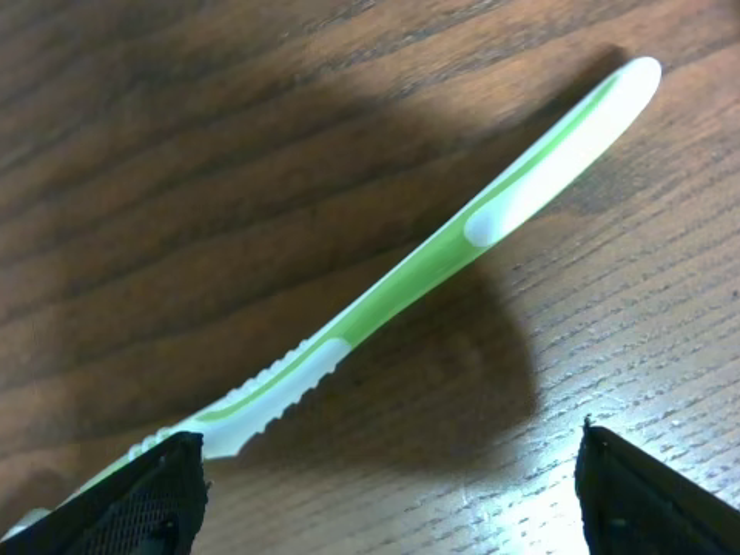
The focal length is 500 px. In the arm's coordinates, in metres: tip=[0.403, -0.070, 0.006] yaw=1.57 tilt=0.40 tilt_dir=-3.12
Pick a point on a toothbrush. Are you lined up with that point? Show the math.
Toothbrush: pixel (233, 418)
Going straight down, the gripper lands at: (376, 425)
Gap right in the image ≈ -0.031 m
Gap up in the image ≈ 0.002 m
Image right, in the arm's axes = (cos(yaw), sin(yaw)) = (cos(1.57), sin(1.57)) = (0.001, 1.000)
Image up, in the arm's axes = (-sin(yaw), cos(yaw)) = (-1.000, 0.001)
Move = gap right · image right + gap up · image up = -0.031 · (0.001, 1.000) + 0.002 · (-1.000, 0.001) = (-0.002, -0.031) m
New position = tip + move = (0.403, -0.070) + (-0.002, -0.031) = (0.401, -0.101) m
Length of the move = √((-0.002)² + (-0.031)²) = 0.031 m
Lined up (within 0.02 m)? 0.031 ≥ 0.02, so no
